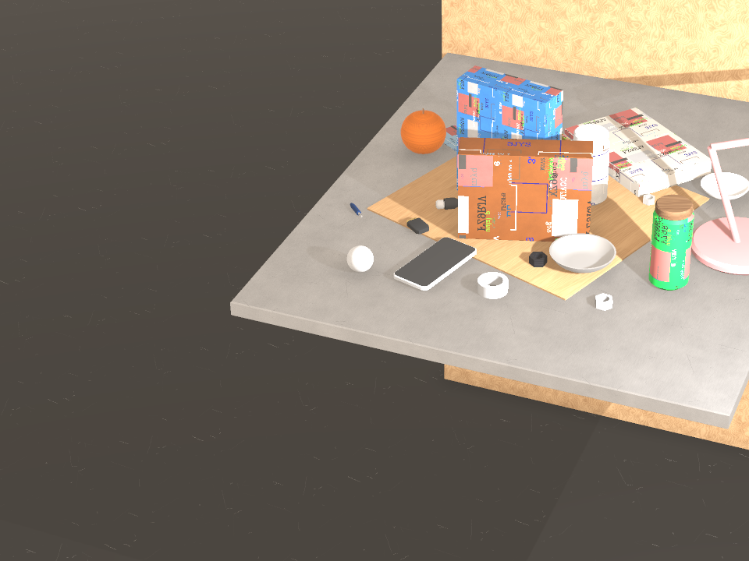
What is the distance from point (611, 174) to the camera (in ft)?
9.980

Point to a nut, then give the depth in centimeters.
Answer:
[537, 259], 280.9 centimeters

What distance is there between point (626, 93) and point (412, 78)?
1901 mm

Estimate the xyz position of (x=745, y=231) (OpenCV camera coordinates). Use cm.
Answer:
(60.7, -8.1, 285.9)

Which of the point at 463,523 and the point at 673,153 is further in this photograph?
the point at 463,523

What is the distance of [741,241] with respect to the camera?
283.2cm

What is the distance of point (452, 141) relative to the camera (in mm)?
3165

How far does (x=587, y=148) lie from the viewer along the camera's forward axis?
2807mm

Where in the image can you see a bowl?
[733, 185]

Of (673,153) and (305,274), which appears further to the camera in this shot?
(673,153)

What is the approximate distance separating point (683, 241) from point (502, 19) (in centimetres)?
84.9

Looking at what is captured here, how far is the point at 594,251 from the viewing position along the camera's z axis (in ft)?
9.306

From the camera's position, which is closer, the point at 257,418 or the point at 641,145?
the point at 641,145

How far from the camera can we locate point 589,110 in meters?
3.256

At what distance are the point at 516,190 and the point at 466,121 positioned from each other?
0.584 feet

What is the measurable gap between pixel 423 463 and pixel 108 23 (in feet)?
7.857

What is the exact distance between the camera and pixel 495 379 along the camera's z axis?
12.694ft

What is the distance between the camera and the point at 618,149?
10.080ft

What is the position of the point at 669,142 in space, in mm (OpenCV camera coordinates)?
(522, -245, 3088)
